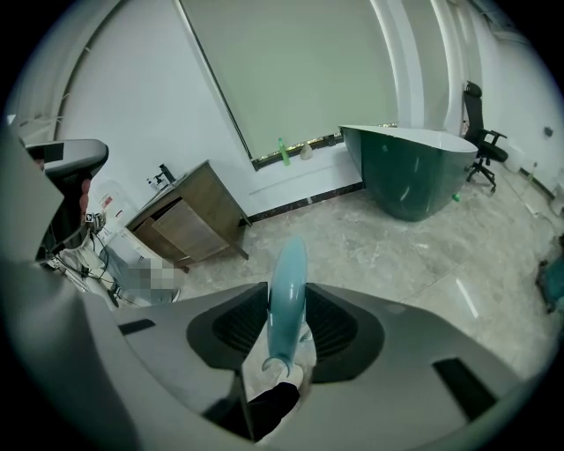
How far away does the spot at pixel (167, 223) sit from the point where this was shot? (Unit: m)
0.706 metres
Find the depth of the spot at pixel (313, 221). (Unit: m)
1.176 metres
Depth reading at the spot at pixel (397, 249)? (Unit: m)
0.722 metres
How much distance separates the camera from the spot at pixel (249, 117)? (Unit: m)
0.937 metres
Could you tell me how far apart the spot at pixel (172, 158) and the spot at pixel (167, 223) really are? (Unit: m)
0.649 metres
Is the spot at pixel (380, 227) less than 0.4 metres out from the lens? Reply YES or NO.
NO
